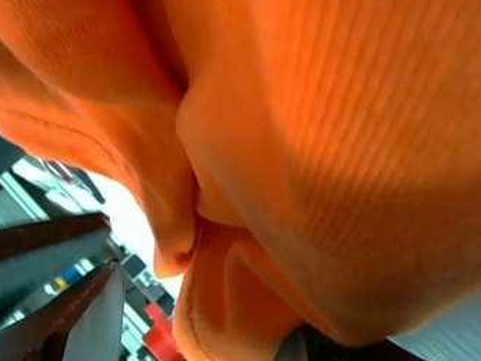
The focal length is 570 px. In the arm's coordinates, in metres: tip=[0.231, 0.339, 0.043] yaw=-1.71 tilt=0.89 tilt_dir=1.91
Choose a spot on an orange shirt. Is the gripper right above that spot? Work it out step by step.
Orange shirt: pixel (240, 337)
Spot straight below the gripper: (193, 268)
Error right in the image ≈ 0.022 m
Error up in the image ≈ 0.024 m (measured in the arm's xy plane; from this camera angle, the point appears below the landing spot)
Image right, in the arm's axes = (cos(yaw), sin(yaw)) = (cos(-1.71), sin(-1.71)) = (-0.139, -0.990)
Image up, in the arm's axes = (-sin(yaw), cos(yaw)) = (0.990, -0.139)
Move = error right × image right + error up × image up = 0.022 × (-0.139, -0.990) + 0.024 × (0.990, -0.139) = (0.021, -0.025) m
New position = tip + move = (0.231, 0.339) + (0.021, -0.025) = (0.252, 0.314) m
Distance to move = √(0.021² + (-0.025)²) = 0.033 m
Lined up (within 0.02 m)? 0.033 ≥ 0.02, so no
